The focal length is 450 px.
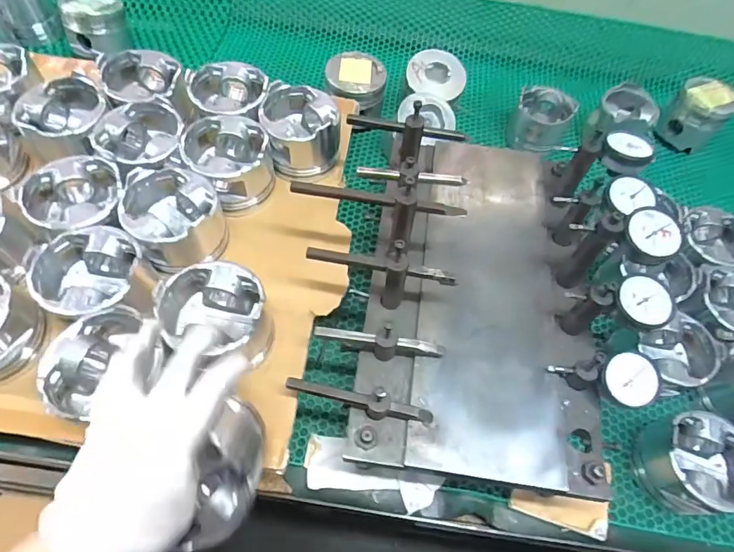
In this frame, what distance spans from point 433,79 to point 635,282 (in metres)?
0.51

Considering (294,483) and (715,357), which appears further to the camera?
(715,357)

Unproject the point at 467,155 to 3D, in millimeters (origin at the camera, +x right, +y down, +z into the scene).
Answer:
(138, -166, 623)

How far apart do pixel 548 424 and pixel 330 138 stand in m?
0.42

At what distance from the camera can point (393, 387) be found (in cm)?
45.9

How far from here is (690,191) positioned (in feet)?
4.43

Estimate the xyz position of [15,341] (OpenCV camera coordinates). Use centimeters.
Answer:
(-34.4, 6.4, 44.3)

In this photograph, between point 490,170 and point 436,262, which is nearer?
point 436,262

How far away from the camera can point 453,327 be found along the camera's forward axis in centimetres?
49.4

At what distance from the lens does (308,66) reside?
1.00m

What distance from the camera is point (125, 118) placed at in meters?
0.56

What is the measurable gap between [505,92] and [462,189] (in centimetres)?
48.9

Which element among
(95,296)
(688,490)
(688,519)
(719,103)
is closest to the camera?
(95,296)

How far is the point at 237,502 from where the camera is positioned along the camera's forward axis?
0.35 metres

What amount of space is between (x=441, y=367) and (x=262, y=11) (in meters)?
0.86

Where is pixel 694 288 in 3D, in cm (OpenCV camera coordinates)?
(45.9, 1.7, 63.3)

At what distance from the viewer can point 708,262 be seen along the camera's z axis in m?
0.68

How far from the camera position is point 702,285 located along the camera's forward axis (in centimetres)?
62.8

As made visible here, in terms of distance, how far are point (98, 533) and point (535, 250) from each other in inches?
19.47

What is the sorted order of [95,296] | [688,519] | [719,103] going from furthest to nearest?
[719,103]
[688,519]
[95,296]

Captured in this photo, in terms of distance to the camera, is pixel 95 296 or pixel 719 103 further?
pixel 719 103

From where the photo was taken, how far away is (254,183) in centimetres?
55.4

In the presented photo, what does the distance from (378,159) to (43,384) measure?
59.1 cm
